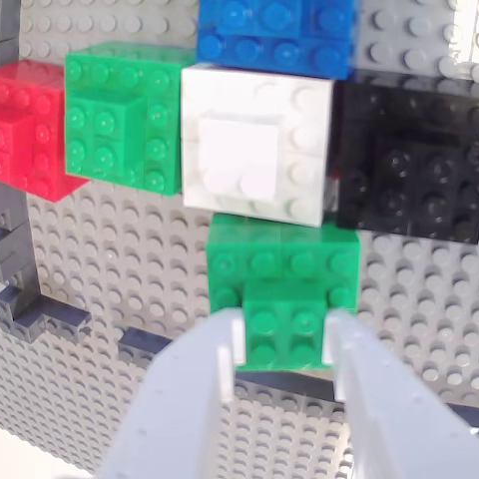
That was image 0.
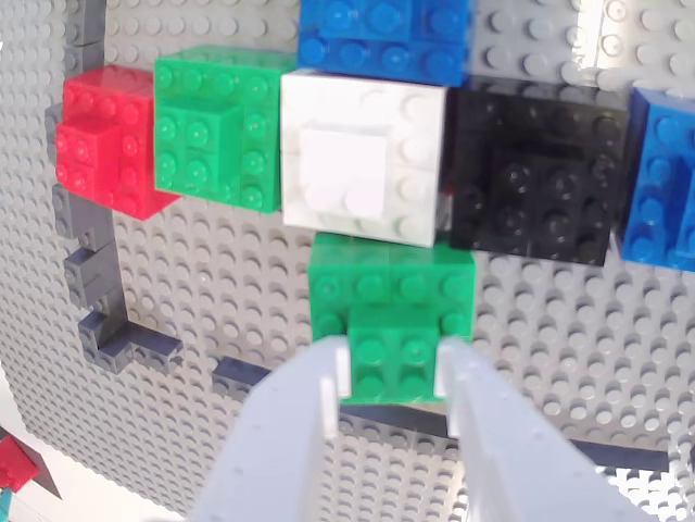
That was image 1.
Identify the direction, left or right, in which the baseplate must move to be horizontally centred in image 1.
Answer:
Right
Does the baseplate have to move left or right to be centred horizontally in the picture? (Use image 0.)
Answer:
Right
